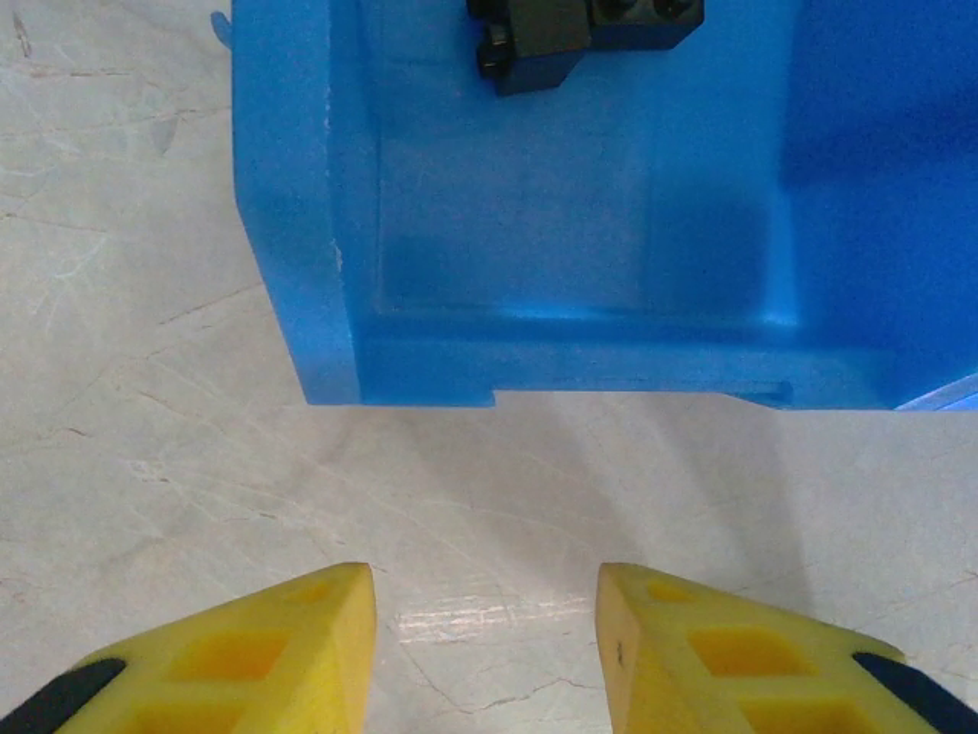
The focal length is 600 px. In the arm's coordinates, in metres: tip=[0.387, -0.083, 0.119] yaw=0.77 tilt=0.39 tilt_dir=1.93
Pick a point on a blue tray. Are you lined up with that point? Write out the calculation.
Blue tray: pixel (735, 213)
Going straight down, the gripper lands at: (431, 451)
Error right in the picture ≈ 0.096 m
Error up in the picture ≈ 0.074 m
Picture right, in the arm's axes = (cos(yaw), sin(yaw)) = (cos(0.77), sin(0.77)) = (0.718, 0.696)
Picture up, in the arm's axes = (-sin(yaw), cos(yaw)) = (-0.696, 0.718)
Move = error right · picture right + error up · picture up = 0.096 · (0.718, 0.696) + 0.074 · (-0.696, 0.718) = (0.017, 0.120) m
New position = tip + move = (0.387, -0.083) + (0.017, 0.120) = (0.404, 0.037) m
Length of the move = √(0.017² + 0.120²) = 0.121 m
Lined up (within 0.02 m)? 0.121 ≥ 0.02, so no
